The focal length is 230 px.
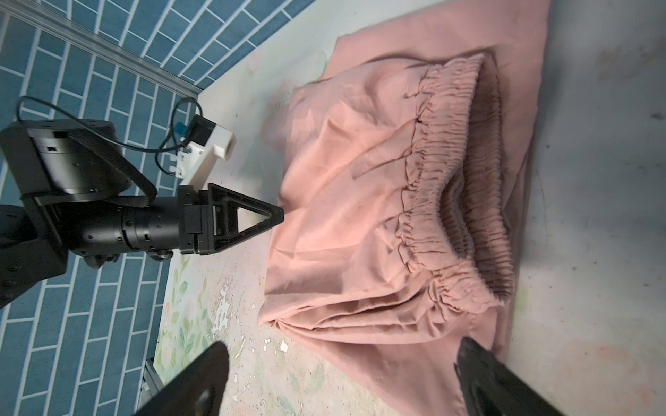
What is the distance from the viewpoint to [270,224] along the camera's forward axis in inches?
9.78

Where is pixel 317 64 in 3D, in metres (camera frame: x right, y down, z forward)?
(-0.030, -0.205, 0.339)

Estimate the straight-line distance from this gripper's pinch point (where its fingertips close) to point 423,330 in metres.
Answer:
0.101

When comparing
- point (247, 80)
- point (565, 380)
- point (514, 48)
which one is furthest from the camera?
point (247, 80)

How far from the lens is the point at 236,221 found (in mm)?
248

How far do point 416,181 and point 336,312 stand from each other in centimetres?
12.7

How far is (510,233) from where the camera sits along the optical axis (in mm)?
156

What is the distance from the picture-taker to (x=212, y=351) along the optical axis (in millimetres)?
82

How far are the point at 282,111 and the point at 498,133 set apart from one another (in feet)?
1.037

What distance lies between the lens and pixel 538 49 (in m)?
0.165

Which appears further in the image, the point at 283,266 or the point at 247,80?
the point at 247,80

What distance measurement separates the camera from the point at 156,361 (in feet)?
1.972

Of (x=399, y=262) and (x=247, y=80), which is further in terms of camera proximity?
(x=247, y=80)

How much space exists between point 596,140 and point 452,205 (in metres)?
0.093

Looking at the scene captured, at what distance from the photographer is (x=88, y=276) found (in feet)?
1.826

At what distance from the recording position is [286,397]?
285 mm

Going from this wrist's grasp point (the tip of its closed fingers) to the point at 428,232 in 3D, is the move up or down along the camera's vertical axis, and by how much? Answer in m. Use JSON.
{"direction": "up", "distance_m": 0.039}

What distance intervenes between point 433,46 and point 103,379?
3.046 feet

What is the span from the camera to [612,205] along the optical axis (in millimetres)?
139

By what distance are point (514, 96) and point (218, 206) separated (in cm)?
26.3

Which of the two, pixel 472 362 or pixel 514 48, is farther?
pixel 514 48

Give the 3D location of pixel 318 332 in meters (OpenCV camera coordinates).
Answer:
(-0.019, 0.105, 0.225)

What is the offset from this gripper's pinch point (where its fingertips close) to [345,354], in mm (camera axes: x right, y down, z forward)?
(8, 68, 119)

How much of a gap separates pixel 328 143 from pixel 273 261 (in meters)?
0.151

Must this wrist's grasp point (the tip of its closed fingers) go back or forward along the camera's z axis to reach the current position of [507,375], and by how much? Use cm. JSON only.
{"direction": "back", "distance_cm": 2.1}

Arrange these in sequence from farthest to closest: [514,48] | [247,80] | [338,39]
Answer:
1. [247,80]
2. [338,39]
3. [514,48]

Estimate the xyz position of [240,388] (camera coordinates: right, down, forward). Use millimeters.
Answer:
(-147, 241, 350)
